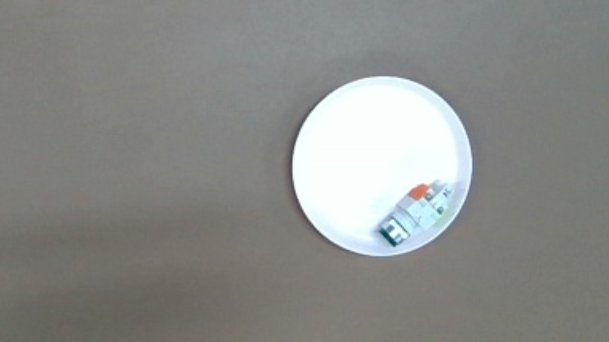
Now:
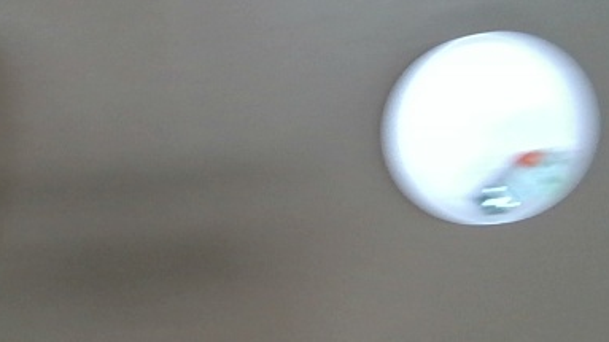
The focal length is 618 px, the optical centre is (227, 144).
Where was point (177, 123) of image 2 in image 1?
[87, 172]
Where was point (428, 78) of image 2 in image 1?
[324, 121]
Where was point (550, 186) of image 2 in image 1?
[438, 216]
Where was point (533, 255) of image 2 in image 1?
[430, 282]
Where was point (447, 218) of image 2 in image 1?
[353, 252]
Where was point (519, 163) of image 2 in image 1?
[409, 196]
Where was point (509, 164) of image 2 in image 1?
[401, 197]
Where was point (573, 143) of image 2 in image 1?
[454, 176]
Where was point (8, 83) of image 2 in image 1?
out of view
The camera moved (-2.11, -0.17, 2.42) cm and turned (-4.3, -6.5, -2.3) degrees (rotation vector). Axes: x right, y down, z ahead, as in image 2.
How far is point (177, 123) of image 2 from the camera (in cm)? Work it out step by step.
In image 1: (87, 172)
Lens distortion: small
Corrected for the turn = (87, 172) rotated by (4.3, 6.5, 2.3) degrees = (159, 121)
Parallax in x = 159 − 177 = -18 px
Pixels from centre = 159 − 227 = -68 px
Depth = (focal length × move right − pixels from centre × move ahead) / parallax = (618 × (-2.11) − (-68) × 2.42) / (-18) = (-1303.98 − (-164.56)) / (-18) = -1139.42 / (-18) = 63.3 cm
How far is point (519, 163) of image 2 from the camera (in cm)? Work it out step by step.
In image 1: (409, 196)
Lens distortion: small
Corrected for the turn = (409, 196) rotated by (4.3, 6.5, 2.3) degrees = (486, 160)
Parallax in x = 486 − 519 = -33 px
Pixels from centre = 486 − 227 = 259 px
Depth = (focal length × move right − pixels from centre × move ahead) / parallax = (618 × (-2.11) − 259 × 2.42) / (-33) = (-1303.98 − 626.78) / (-33) = -1930.76 / (-33) = 58.5 cm
